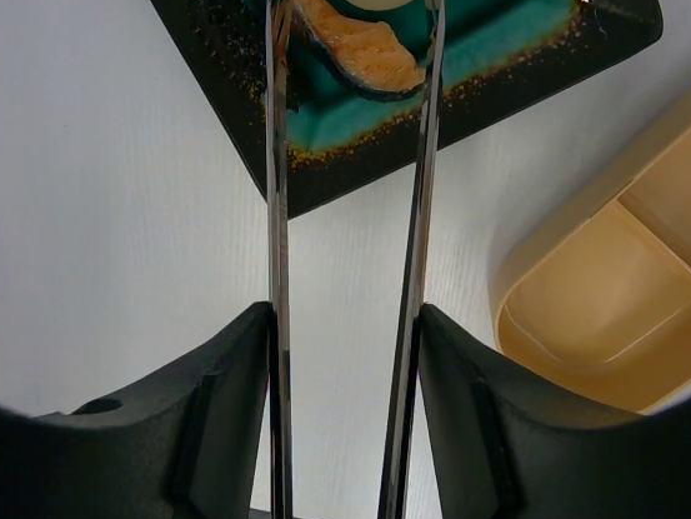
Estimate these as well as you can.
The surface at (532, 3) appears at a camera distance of 0.22 metres.
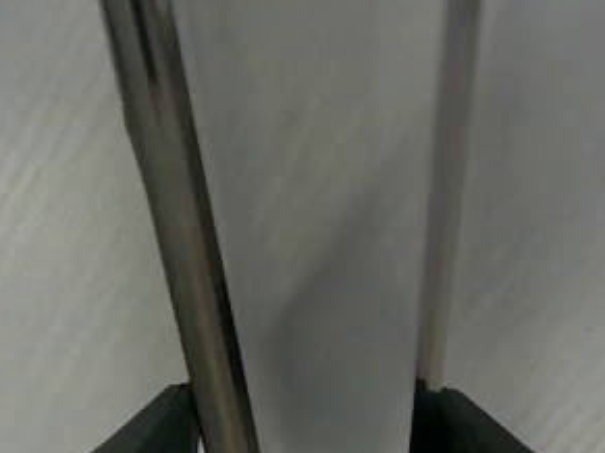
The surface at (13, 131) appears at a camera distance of 0.15 metres.
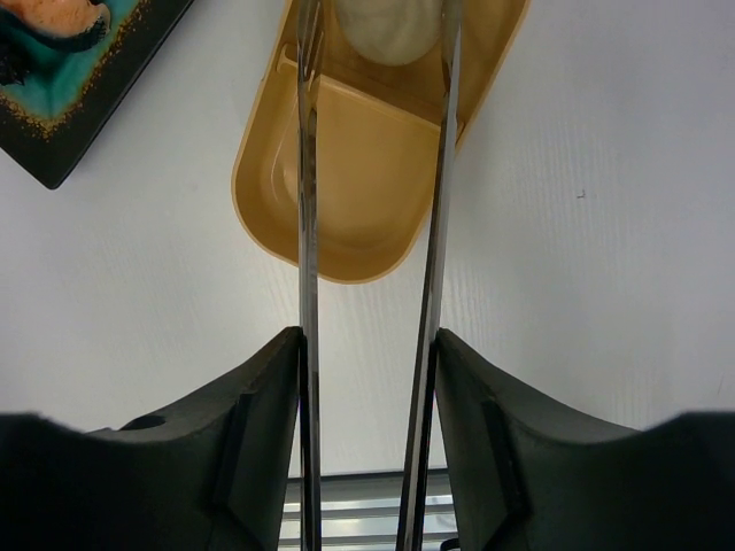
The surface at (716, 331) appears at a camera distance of 0.28 metres.
